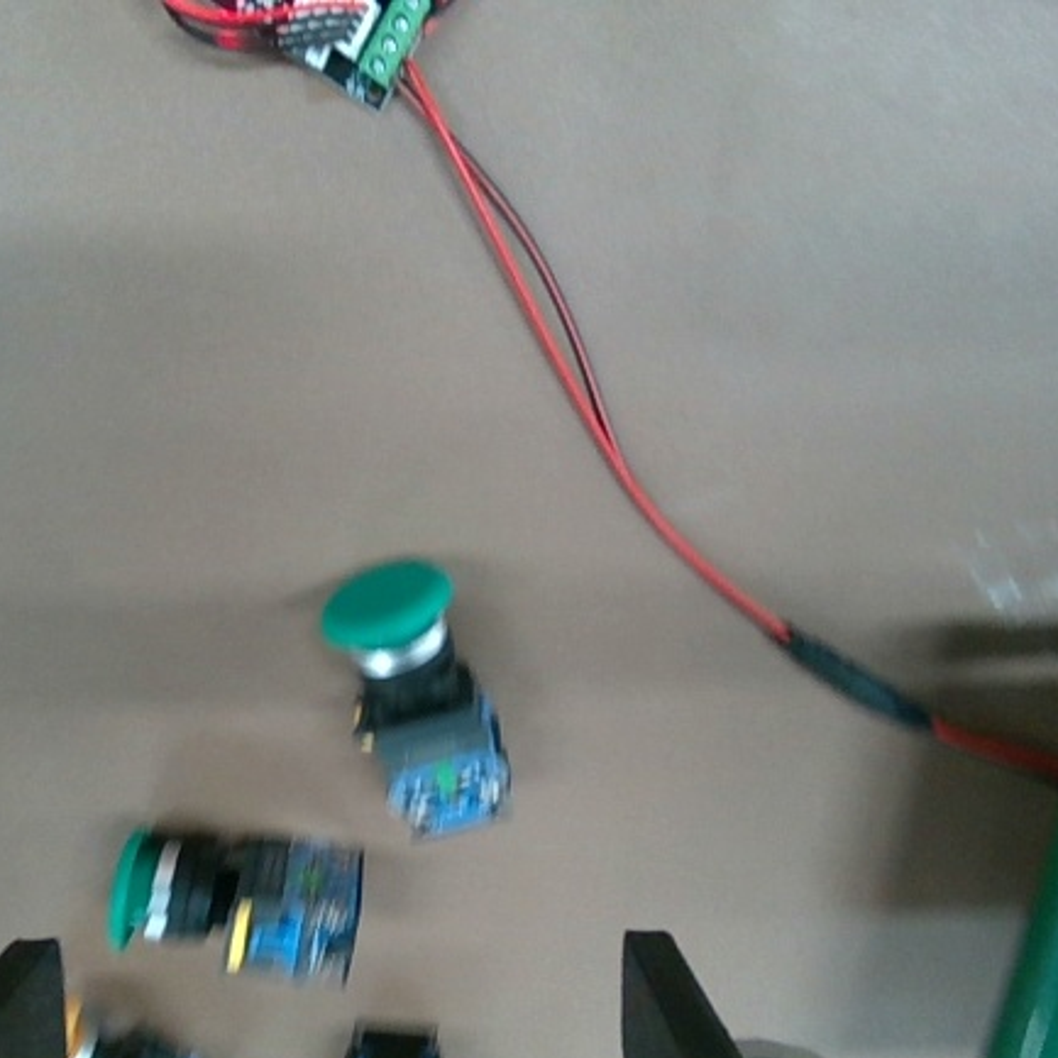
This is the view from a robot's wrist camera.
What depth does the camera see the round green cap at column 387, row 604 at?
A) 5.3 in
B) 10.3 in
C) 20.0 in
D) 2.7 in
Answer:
B)
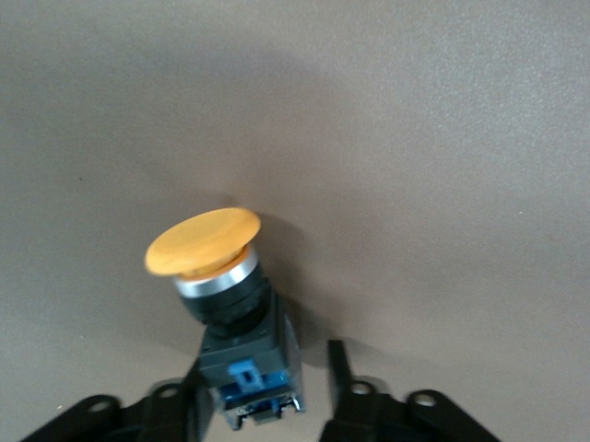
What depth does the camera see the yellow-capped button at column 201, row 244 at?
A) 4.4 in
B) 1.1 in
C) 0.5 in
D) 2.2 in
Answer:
A)
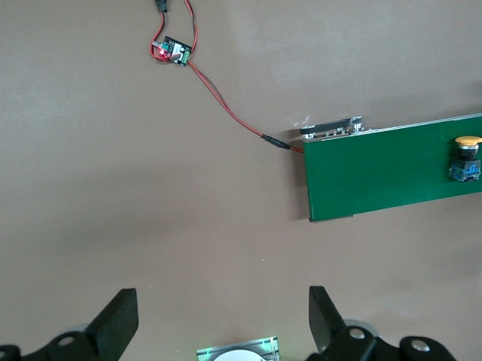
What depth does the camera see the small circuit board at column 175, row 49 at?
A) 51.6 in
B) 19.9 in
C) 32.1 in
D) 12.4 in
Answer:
B)
